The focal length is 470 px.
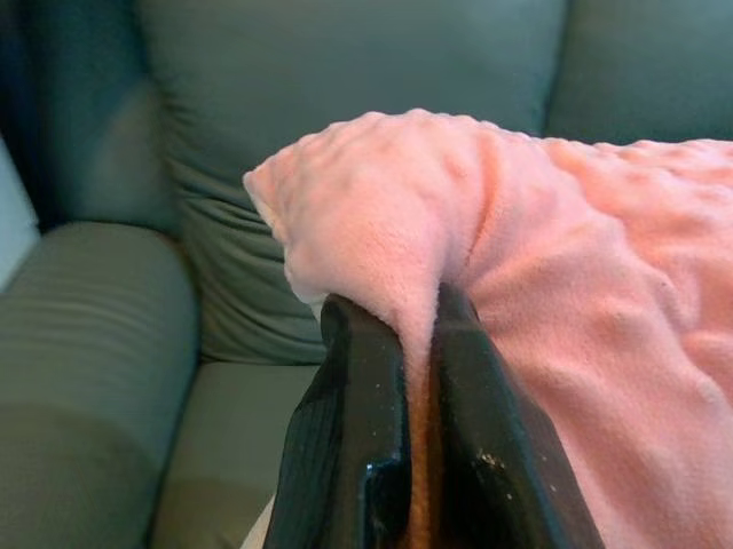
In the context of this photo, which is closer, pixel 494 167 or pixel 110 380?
pixel 494 167

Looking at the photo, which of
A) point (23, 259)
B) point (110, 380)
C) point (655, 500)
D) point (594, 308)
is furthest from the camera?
point (23, 259)

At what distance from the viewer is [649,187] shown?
0.474 feet

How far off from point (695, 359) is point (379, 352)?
7.4 cm

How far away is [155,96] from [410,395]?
0.614 metres

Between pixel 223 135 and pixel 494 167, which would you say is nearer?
pixel 494 167

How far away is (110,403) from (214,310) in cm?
20.2

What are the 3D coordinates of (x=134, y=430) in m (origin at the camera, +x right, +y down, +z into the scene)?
(-0.229, 0.152, 0.445)

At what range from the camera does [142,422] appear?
0.459 m

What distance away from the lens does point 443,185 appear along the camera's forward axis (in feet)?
0.353

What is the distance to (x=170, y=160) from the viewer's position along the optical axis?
1.886 ft

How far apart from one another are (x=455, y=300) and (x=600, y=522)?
42 millimetres

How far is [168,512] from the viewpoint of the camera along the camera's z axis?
0.449m

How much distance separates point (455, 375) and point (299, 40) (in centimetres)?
51.6

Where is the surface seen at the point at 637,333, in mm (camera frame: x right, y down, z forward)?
(56, 12, 96)

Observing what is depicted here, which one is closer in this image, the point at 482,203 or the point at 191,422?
the point at 482,203

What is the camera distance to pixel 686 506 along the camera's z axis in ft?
0.247

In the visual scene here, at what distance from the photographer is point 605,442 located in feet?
0.267

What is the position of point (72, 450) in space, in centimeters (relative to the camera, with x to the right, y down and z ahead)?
(-25.0, 14.7, 38.4)

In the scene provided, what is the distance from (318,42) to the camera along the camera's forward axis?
1.640 ft

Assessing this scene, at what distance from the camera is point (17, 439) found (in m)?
0.365

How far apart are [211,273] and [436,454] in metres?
0.584

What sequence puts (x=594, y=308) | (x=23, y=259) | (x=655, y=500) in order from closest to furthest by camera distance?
1. (x=655, y=500)
2. (x=594, y=308)
3. (x=23, y=259)
